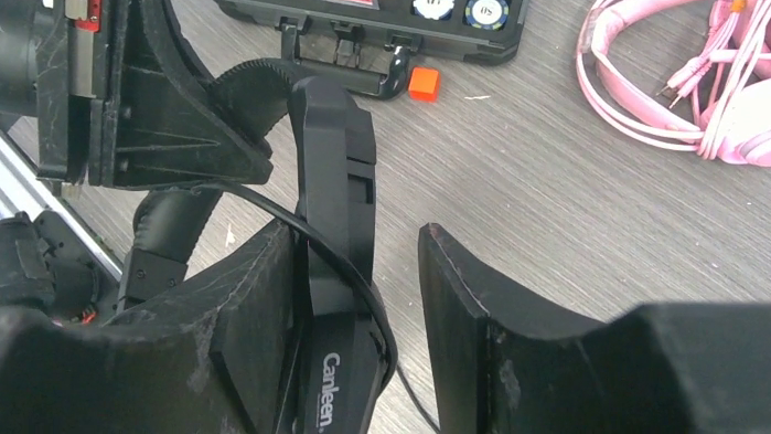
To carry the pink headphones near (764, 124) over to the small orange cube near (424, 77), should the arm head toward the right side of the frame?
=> no
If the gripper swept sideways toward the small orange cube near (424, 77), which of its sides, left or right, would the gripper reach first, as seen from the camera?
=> left
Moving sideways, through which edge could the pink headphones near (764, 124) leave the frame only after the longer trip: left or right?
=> left
